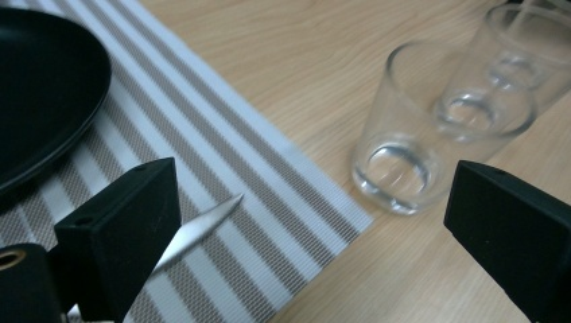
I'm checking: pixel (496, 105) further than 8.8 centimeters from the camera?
Yes.
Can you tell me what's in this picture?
Two dark gripper jaws reach in over a table with a striped placemat, a black plate, a pointed silver blade and some clear glasses.
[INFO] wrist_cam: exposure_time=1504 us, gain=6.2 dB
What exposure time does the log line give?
The exposure time is 1504 us.
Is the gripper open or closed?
The gripper is open.
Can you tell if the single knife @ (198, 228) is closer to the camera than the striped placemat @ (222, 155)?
Yes.
